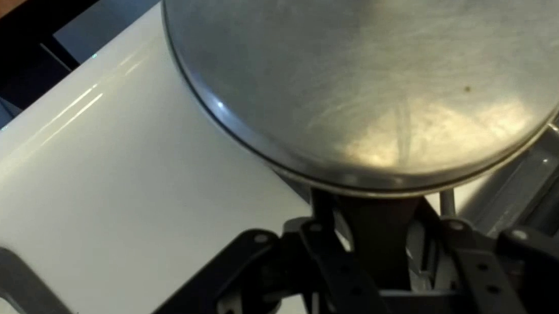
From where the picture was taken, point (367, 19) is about 4.6in away.
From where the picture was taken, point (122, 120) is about 9.8in away.
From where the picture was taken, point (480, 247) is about 4.4in away.
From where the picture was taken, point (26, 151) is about 9.5in away.
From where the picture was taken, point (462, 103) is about 4.5in away.
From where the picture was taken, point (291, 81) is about 4.5in away.
